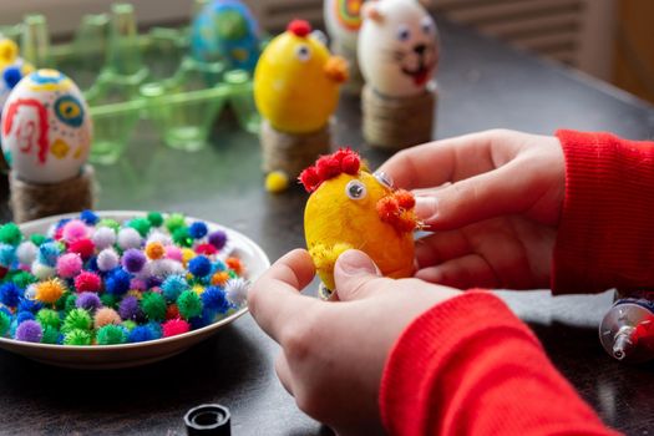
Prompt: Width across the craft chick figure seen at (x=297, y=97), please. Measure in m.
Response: 0.044 metres

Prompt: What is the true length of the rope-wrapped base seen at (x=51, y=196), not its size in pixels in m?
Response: 0.041 metres

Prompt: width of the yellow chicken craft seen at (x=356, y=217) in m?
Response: 0.044 metres

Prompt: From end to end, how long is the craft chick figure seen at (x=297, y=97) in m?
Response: 0.082 metres

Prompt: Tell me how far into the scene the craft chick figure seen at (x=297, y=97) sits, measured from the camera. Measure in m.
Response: 0.789 metres

